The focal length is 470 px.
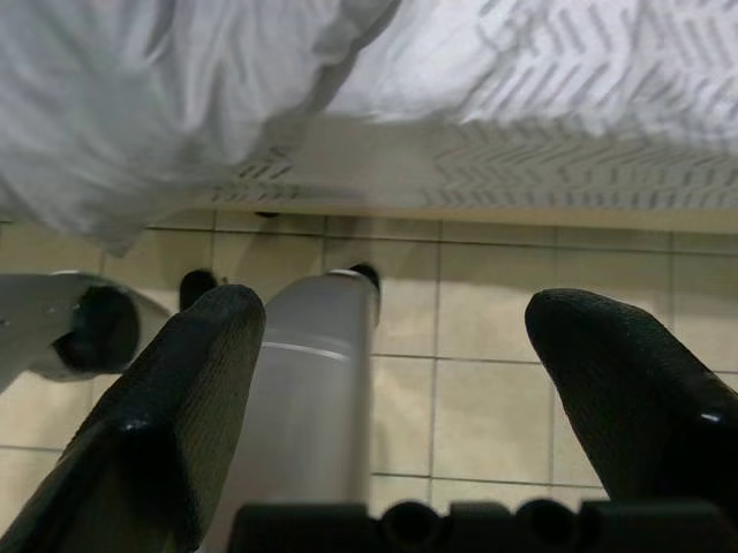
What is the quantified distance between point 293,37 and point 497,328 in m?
0.56

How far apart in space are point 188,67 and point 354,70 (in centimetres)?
10.4

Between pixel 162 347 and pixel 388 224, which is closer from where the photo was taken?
pixel 162 347

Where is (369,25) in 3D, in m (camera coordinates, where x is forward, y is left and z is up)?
(0.301, 0.002, 0.161)

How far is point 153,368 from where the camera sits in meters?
0.07

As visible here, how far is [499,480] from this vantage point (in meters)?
0.72

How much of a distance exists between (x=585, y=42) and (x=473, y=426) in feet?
1.88

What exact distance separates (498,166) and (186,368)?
376 mm

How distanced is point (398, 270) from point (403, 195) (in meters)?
0.26

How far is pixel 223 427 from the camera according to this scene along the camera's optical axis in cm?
7.3

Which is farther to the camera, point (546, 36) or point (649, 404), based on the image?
point (546, 36)

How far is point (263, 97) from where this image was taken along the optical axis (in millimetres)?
290

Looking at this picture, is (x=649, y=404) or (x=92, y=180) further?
(x=92, y=180)

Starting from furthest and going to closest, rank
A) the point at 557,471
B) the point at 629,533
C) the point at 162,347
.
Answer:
the point at 557,471 → the point at 162,347 → the point at 629,533

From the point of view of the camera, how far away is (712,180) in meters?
0.40

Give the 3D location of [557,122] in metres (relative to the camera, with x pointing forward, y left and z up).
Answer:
(0.333, -0.133, 0.109)

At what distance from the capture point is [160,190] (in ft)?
1.15

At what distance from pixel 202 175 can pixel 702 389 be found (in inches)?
13.52

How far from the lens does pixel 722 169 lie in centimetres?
37.7

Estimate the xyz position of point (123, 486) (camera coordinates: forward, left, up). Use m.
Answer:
(0.059, 0.031, -0.027)

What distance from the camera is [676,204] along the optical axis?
47.1cm

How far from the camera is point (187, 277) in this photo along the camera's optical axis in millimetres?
719

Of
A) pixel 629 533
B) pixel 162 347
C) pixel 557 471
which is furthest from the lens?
pixel 557 471
